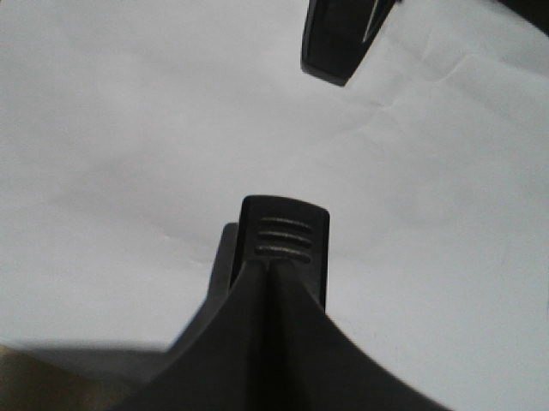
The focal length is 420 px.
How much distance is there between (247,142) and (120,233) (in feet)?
0.251

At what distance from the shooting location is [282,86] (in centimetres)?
23.8

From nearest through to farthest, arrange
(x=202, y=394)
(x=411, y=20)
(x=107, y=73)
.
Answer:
(x=202, y=394)
(x=107, y=73)
(x=411, y=20)

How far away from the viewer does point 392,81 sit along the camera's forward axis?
250mm

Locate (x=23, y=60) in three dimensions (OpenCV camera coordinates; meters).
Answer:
(-0.129, -0.070, 0.232)

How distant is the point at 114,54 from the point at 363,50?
137 millimetres

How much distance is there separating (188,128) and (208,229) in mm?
57

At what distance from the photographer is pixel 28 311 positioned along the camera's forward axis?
17.3cm

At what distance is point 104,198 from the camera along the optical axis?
0.649ft

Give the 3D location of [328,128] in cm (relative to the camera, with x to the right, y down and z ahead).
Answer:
(3.6, -3.2, 22.8)

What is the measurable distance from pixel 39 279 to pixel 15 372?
3.6 centimetres

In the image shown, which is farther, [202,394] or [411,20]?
[411,20]

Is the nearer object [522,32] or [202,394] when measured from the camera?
[202,394]

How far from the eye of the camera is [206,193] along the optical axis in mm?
204

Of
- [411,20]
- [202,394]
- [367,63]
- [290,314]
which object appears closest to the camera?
[202,394]

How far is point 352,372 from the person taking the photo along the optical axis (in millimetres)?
68

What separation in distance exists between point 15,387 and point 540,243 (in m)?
0.246

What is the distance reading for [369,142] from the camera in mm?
228

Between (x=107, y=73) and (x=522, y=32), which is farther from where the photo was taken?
(x=522, y=32)

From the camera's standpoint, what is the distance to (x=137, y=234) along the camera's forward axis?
19.2 cm

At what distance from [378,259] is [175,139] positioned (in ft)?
0.380

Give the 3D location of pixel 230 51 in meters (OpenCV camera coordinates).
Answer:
(-0.018, -0.080, 0.248)

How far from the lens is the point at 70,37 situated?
242 millimetres
